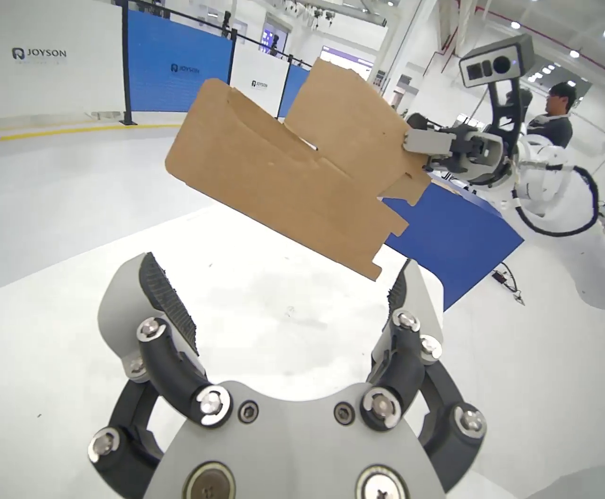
<question>Depth to pixel <54, 162>, please.</question>
<answer>5.2 feet</answer>
<question>depth from camera for pixel <326, 262></question>
<answer>1.7 feet</answer>
<question>I want to know how far the carton @ <294, 174> is from the camera.</question>
<answer>0.6 feet</answer>
